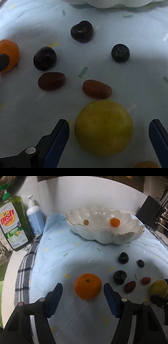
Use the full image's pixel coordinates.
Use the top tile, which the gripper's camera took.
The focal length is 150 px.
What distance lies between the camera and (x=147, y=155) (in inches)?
4.54

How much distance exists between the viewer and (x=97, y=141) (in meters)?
0.09

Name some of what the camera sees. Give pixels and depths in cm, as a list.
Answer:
- mandarin (10,48): 17.2 cm
- yellow fruit (104,127): 9.3 cm

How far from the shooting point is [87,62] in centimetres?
17.0

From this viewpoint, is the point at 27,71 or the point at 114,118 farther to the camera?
the point at 27,71

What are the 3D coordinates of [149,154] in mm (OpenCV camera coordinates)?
(59, 66, 115)

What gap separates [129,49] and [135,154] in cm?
12.0

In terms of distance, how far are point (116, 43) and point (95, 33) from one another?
0.04 m

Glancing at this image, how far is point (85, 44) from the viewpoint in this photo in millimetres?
183

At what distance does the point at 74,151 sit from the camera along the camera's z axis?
0.426 feet

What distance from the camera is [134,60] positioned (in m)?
0.16

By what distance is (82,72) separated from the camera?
0.17 m

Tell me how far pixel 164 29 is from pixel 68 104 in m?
0.16

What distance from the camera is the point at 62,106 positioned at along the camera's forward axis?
0.15 m

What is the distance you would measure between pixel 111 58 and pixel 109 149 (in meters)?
0.11

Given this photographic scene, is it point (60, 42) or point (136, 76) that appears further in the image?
point (60, 42)

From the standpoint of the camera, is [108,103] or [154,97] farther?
[154,97]

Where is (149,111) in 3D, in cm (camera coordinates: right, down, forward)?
(6.3, 2.8, 13.2)
